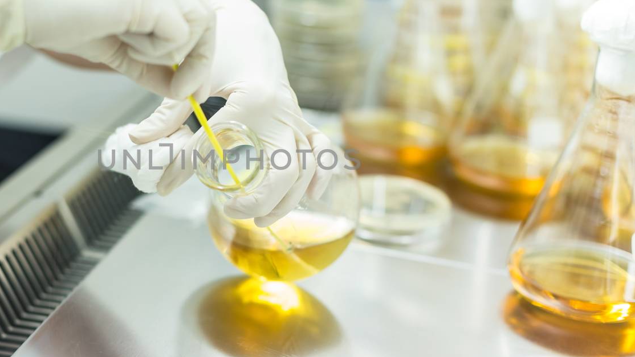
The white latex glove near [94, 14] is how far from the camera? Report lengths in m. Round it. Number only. 0.65
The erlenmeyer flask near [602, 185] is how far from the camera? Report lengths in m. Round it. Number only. 0.80
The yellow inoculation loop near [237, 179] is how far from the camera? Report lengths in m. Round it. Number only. 0.72
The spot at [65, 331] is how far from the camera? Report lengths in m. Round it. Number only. 0.74
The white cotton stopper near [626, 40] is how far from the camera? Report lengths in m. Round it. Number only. 0.70
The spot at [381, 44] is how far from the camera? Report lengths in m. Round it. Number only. 1.03
